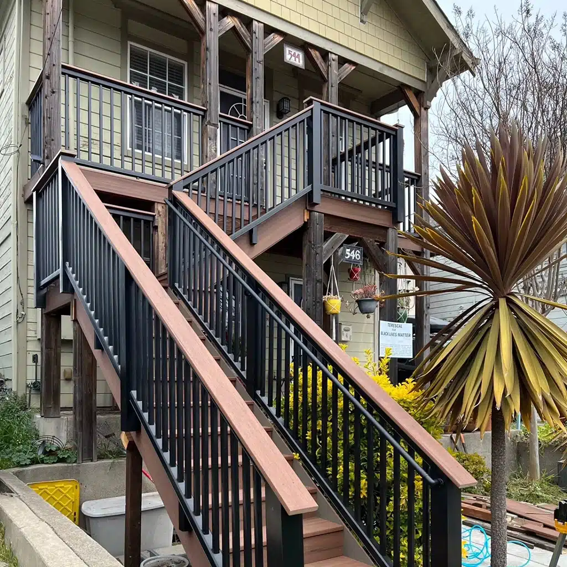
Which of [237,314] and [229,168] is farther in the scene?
[229,168]

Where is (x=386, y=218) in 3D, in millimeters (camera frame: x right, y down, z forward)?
(1260, -787, 7215)

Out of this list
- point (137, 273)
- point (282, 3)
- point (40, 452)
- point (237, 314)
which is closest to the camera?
point (137, 273)

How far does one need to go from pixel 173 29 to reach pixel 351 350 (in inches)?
222

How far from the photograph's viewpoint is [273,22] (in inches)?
298

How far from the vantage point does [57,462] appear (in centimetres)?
553

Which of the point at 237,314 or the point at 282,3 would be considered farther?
the point at 282,3

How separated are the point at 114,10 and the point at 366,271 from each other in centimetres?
556

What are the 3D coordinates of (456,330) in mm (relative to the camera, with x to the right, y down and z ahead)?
(1165, 315, 3979)

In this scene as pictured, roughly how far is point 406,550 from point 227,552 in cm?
143

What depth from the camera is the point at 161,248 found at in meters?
6.14

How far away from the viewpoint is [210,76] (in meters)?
6.79

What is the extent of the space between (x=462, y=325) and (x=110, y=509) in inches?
134

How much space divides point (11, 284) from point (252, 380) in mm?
3640

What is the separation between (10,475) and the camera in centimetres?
495

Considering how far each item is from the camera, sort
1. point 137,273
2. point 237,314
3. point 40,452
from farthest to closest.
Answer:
point 40,452 > point 237,314 > point 137,273

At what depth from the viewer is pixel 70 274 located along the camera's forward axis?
4629 mm

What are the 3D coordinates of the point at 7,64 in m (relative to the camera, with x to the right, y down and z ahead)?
(-3.42, -2.71, 7.32)

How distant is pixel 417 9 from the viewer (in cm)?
897

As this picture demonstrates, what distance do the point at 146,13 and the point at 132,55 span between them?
1.84 ft

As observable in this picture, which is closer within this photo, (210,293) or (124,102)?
(210,293)

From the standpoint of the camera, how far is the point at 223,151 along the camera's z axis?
24.1 ft

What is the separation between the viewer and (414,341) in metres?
8.67
